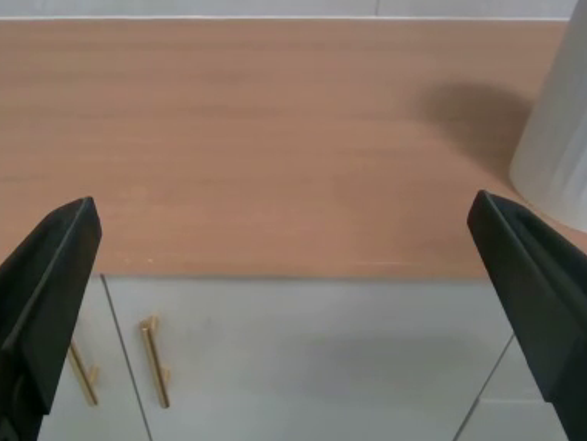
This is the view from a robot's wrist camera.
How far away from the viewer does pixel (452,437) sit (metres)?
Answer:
The camera is 0.681 metres from pixel (452,437).
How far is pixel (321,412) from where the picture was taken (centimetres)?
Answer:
61.7 centimetres from the camera.
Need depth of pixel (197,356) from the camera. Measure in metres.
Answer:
It's about 0.515 metres away.
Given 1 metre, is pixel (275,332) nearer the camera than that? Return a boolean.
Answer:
true
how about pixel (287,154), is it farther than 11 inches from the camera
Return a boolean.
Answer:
true
